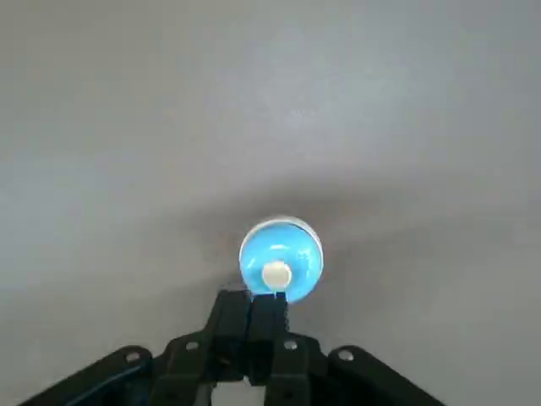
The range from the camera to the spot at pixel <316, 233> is 24.8 cm.
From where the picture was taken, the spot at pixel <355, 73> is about 22.6 cm away.
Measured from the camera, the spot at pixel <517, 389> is 25.7 cm away.
